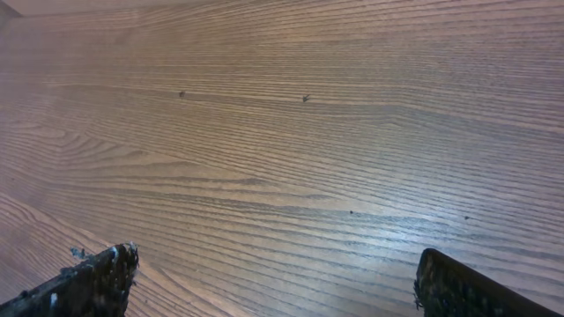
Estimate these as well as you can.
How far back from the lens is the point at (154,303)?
Approximately 29.5 centimetres
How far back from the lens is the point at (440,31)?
Approximately 28.7 centimetres
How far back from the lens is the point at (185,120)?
Approximately 37.3 centimetres
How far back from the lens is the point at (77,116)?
Approximately 46.6 centimetres
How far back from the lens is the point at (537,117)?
Approximately 22.9 centimetres
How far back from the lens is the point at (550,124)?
Approximately 22.4 centimetres
